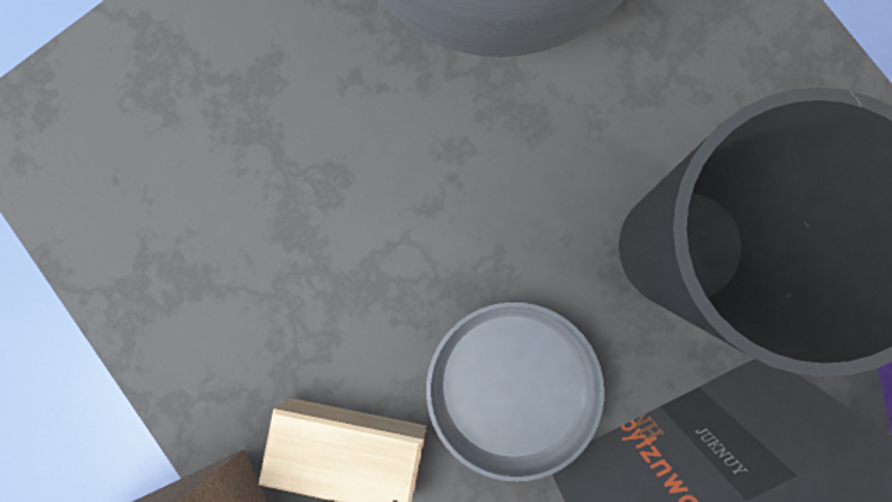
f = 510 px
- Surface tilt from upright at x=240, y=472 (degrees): 0 deg
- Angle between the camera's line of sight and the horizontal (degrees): 87 deg
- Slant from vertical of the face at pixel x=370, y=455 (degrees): 90 deg
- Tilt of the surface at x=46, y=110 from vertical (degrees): 90 deg
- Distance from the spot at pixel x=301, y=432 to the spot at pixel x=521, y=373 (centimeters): 8.2 cm
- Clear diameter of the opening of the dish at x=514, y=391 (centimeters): 6.0 cm
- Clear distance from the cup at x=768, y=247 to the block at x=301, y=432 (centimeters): 9.1 cm
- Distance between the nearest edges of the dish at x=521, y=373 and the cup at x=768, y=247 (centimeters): 2.6 cm
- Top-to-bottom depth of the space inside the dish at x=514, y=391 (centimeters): 0.8 cm
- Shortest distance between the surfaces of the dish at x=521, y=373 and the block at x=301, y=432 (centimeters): 0.4 cm
